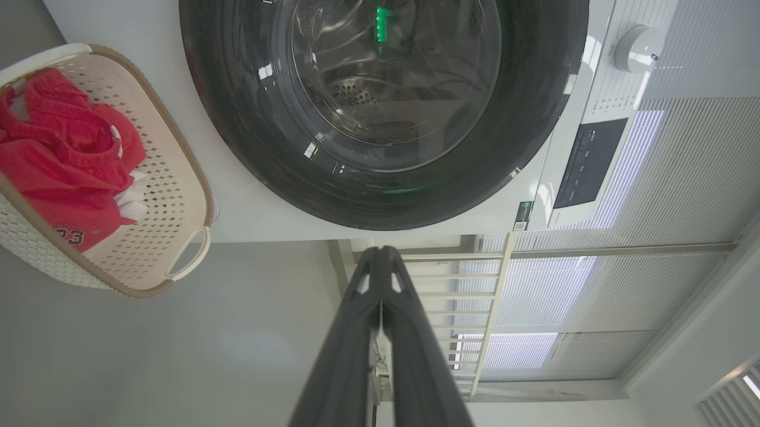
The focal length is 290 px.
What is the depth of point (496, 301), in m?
1.991
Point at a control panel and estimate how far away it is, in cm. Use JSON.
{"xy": [588, 161], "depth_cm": 45.8}
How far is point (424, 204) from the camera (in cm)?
46.8
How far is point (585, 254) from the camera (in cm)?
187.0
